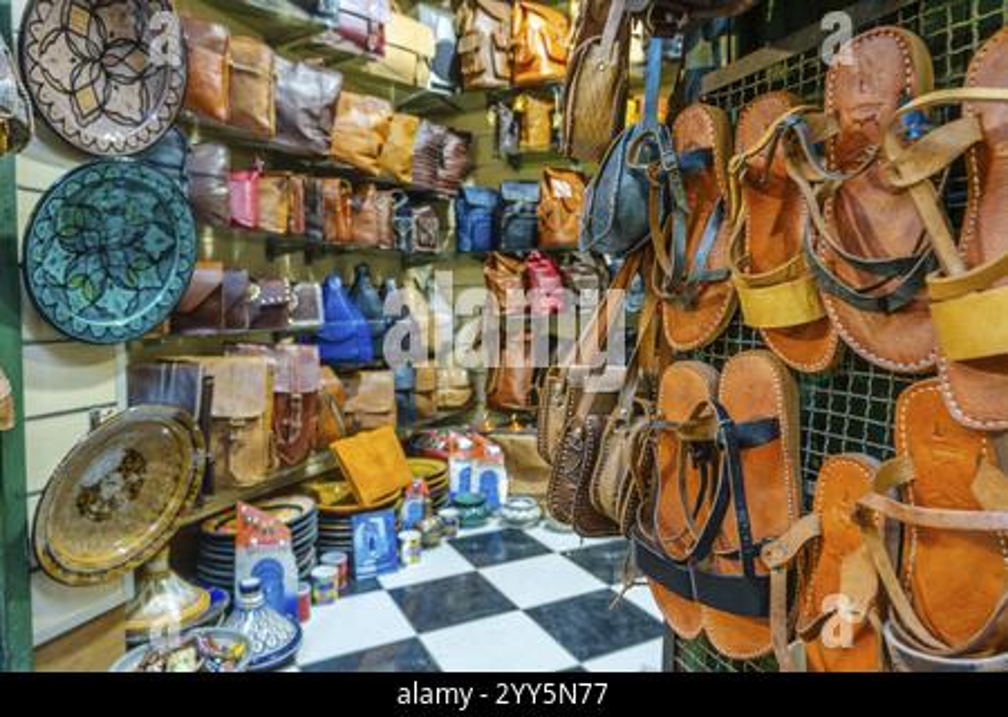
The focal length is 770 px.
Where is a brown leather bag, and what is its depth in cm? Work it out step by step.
Position in the image: (209, 68)
Opposite edges: (202, 21), (216, 119)
Span in the image = √((216 − 202)² + (119 − 21)²) = 99 px
Real span ≈ 19.5 cm
Depth = focal length × real span / span in the image = 770 × 19.5 / 99 = 151.7 cm
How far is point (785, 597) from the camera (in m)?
0.720
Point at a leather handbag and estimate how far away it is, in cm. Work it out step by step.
Position in the image: (632, 180)
Opposite edges: (612, 254), (664, 41)
Span in the image = √((664 − 612)² + (254 − 41)²) = 219 px
Real span ≈ 25.0 cm
Depth = focal length × real span / span in the image = 770 × 25.0 / 219 = 87.9 cm
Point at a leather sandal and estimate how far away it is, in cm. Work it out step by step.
Position in the image: (872, 207)
Opposite edges: (868, 32), (876, 364)
Span in the image = √((876 − 868)² + (364 − 32)²) = 332 px
Real span ≈ 28.9 cm
Depth = focal length × real span / span in the image = 770 × 28.9 / 332 = 67.0 cm
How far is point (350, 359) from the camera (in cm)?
196.7
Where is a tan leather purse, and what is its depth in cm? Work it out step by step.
Position in the image: (240, 420)
Opposite edges: (238, 357), (243, 485)
Span in the image = √((243 − 238)² + (485 − 357)²) = 128 px
Real span ≈ 25.6 cm
Depth = focal length × real span / span in the image = 770 × 25.6 / 128 = 154.0 cm
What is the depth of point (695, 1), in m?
0.757
